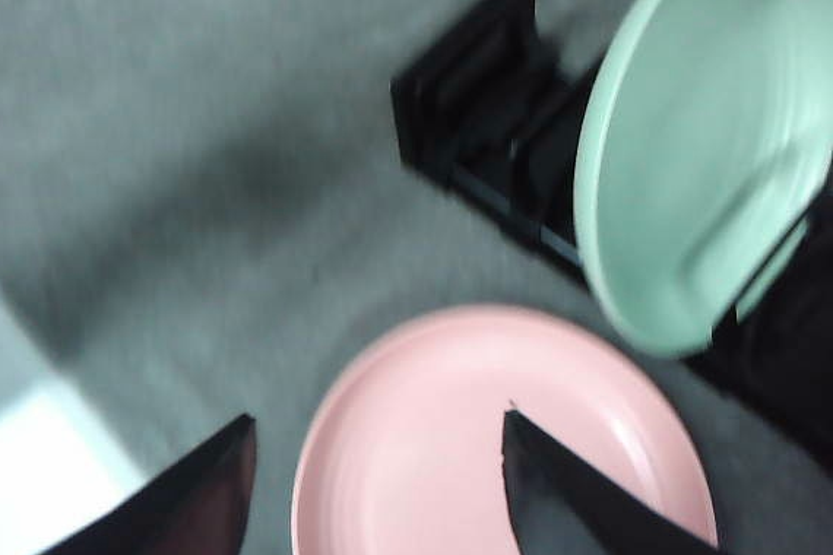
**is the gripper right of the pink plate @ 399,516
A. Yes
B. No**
B. No

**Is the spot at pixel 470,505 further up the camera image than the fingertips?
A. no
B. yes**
A. no

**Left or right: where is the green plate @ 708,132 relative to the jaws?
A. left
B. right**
B. right

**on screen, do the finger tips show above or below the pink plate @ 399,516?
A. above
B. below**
A. above

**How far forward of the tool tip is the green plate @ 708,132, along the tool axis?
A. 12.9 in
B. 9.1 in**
B. 9.1 in

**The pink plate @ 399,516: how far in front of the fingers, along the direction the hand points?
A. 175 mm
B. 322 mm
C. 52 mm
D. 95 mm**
A. 175 mm

